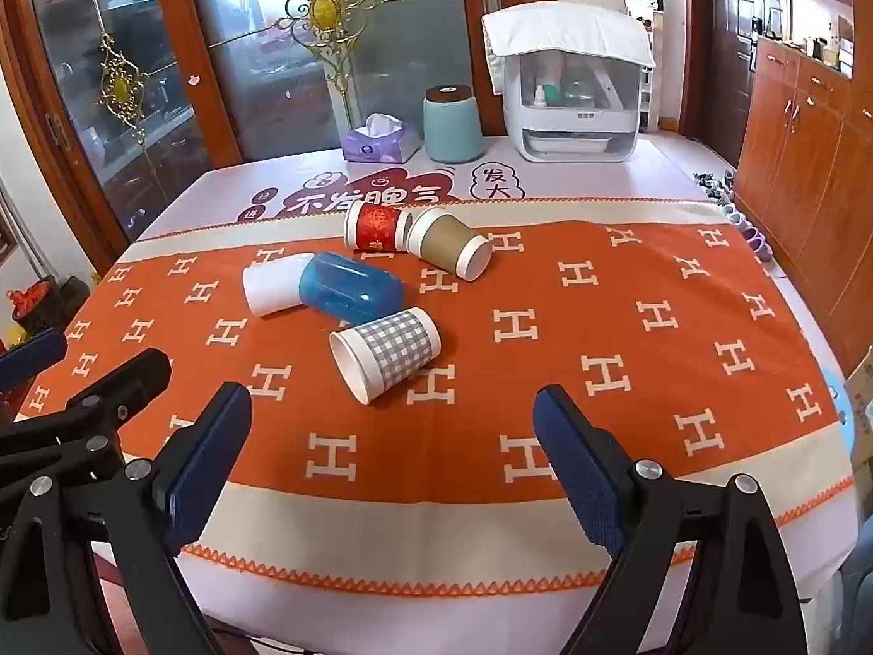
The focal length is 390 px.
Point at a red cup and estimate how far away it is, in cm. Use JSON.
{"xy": [380, 228], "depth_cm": 49.1}
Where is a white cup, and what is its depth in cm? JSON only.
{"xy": [376, 354], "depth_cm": 32.5}
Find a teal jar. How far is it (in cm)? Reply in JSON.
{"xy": [454, 137], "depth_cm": 67.1}
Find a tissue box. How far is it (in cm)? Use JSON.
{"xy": [398, 146], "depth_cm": 71.7}
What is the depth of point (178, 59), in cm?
71.7
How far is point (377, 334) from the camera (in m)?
0.336
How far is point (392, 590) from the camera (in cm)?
22.4
